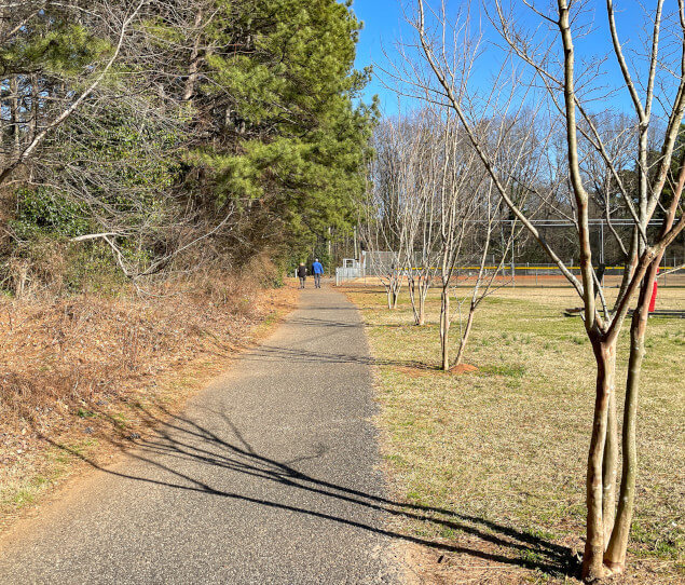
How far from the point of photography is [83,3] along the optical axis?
33.4 feet

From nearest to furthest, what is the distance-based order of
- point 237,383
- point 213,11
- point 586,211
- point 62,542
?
point 586,211, point 62,542, point 237,383, point 213,11

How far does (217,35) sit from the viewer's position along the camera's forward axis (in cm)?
1534

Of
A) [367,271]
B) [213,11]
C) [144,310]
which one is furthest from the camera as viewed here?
[367,271]

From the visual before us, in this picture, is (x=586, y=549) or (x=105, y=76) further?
(x=105, y=76)

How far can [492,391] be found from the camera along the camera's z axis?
27.3 feet

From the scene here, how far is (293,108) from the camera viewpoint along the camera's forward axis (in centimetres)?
1700

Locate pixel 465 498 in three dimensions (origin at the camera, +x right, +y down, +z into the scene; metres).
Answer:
(0.91, 1.51, 4.52)

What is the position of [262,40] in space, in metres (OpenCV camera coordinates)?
(-2.16, -6.82, 16.61)

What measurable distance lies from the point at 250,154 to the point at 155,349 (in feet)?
21.6

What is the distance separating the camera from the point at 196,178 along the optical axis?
15.8 m

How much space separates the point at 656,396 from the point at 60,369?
299 inches

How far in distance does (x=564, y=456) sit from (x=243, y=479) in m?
2.83

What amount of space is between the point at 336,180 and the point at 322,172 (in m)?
1.10

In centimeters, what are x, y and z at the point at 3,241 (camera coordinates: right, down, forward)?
(-642, -97, 1162)

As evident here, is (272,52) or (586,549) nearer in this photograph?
(586,549)

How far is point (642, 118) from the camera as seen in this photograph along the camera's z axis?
3449 millimetres

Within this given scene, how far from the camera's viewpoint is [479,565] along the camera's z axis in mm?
3525

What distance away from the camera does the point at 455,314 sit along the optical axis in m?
18.3

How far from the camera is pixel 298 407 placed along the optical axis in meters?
7.51

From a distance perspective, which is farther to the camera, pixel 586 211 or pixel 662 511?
pixel 662 511

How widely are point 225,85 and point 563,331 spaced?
10.2 meters

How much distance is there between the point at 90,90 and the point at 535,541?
8202 mm
